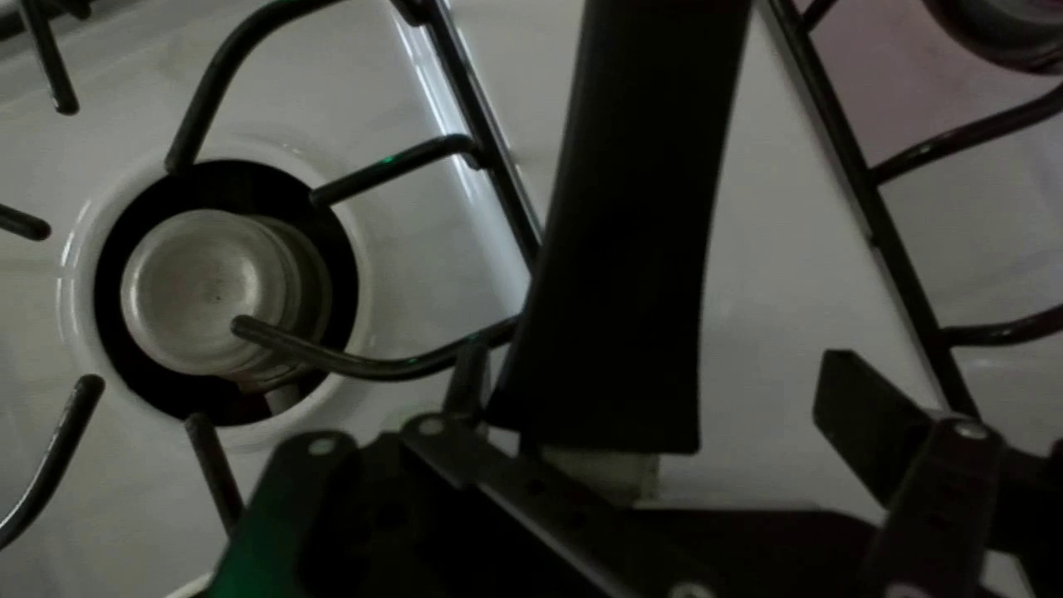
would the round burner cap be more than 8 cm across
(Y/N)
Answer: N
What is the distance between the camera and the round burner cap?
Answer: 22.1 cm or so.
